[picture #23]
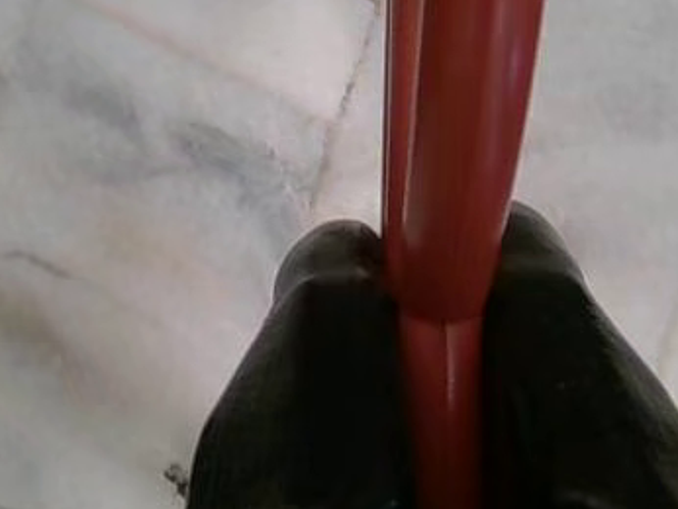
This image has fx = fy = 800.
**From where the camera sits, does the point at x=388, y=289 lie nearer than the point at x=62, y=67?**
yes

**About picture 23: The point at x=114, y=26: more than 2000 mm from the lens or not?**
no

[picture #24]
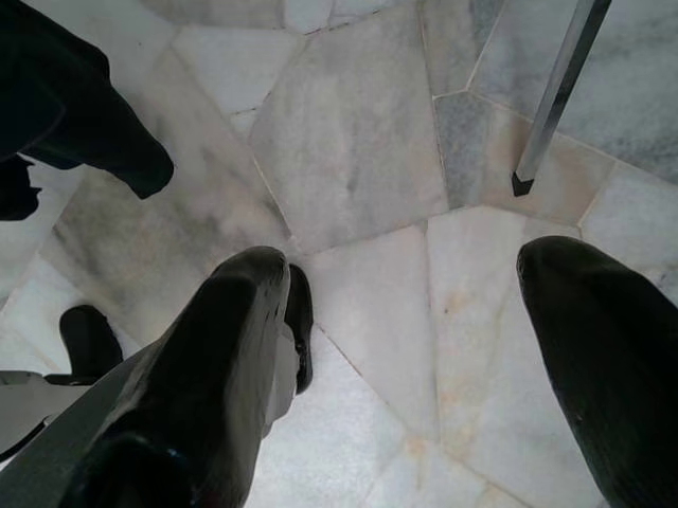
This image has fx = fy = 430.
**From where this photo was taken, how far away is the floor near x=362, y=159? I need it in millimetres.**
approximately 642 mm

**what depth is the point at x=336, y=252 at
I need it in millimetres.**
approximately 649 mm

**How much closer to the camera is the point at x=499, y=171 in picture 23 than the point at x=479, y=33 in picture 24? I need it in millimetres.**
566 mm

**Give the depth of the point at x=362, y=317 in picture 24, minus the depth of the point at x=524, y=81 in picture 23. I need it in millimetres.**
592 mm

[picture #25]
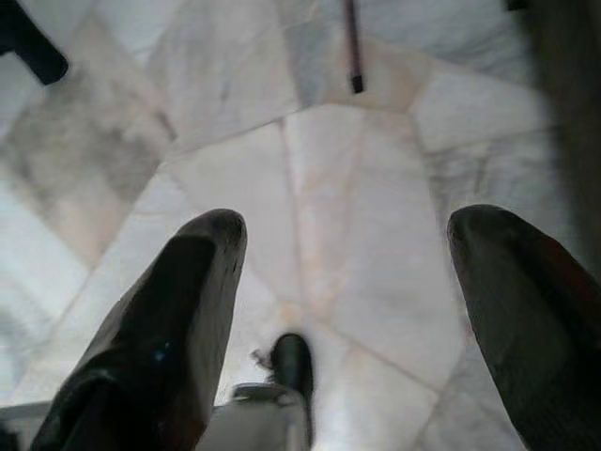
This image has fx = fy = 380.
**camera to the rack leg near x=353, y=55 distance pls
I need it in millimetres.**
approximately 650 mm

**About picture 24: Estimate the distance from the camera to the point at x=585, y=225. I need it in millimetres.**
approximately 649 mm

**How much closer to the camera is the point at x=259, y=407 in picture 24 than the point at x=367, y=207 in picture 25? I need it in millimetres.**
597 mm

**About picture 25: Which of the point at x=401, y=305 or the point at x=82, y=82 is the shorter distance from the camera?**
the point at x=401, y=305

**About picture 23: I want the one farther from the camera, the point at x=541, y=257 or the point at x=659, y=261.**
the point at x=659, y=261

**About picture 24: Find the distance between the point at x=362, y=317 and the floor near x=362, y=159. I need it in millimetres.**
approximately 240 mm

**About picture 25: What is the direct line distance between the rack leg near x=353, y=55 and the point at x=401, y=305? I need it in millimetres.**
approximately 435 mm

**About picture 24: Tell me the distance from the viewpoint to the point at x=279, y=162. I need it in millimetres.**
approximately 643 mm

